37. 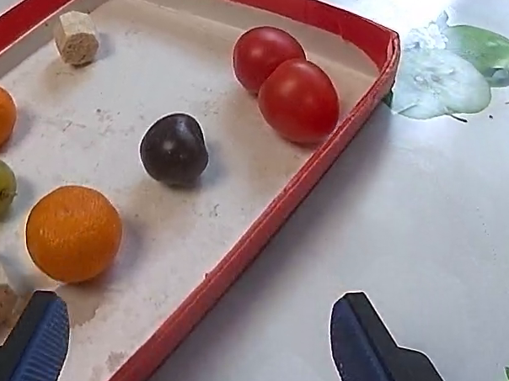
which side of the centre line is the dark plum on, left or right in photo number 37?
left

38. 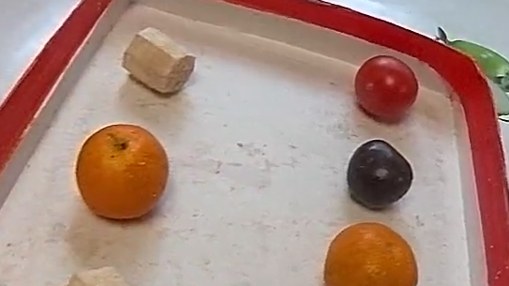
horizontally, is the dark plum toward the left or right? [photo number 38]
right

